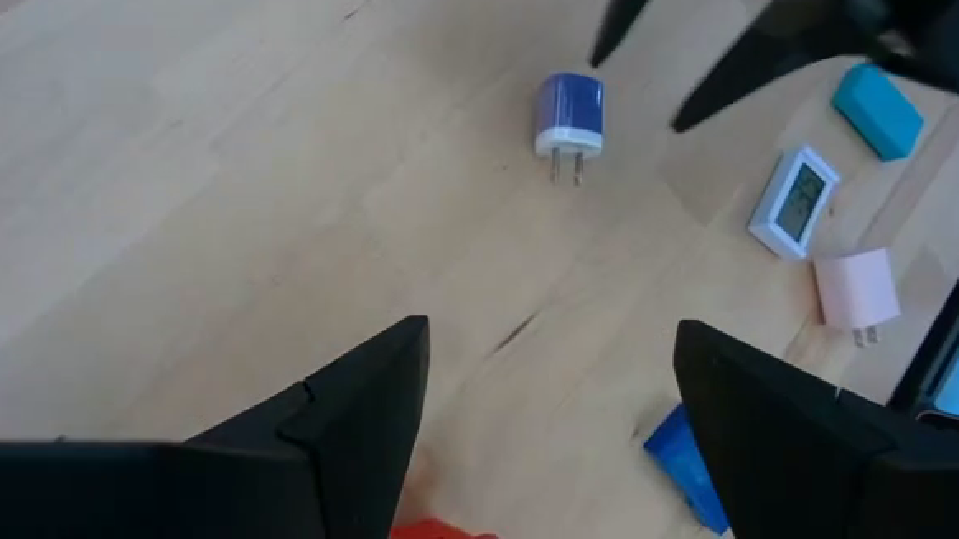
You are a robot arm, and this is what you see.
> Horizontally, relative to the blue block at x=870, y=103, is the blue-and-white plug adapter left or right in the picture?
Left
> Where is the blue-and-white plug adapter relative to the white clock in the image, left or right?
Left
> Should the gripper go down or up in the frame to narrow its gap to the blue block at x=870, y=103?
Up
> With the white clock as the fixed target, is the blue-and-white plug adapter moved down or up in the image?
Down
